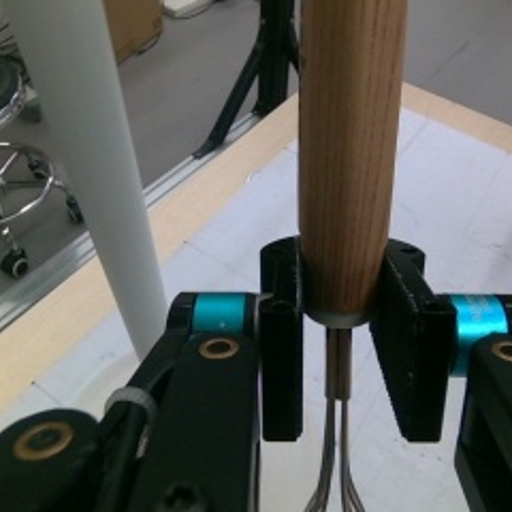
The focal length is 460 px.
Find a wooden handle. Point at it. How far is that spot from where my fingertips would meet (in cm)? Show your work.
Where the fingertips would meet: pixel (336, 282), depth ≈ 11.2 cm
Wooden handle: pixel (353, 150), depth ≈ 8.5 cm
Ahead = object depth − fingertip depth = 8.5 − 11.2 = -2.7 cm
Right of the fingertips ≈ 0.0 cm
Down from the fingertips ≈ -2.6 cm
Total distance = √(ahead² + right² + down²) = √((-2.7)² + 0.0² + (-2.6)²) = 3.7 cm
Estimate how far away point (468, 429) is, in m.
0.07
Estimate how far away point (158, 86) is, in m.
1.75
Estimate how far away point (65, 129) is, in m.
0.11
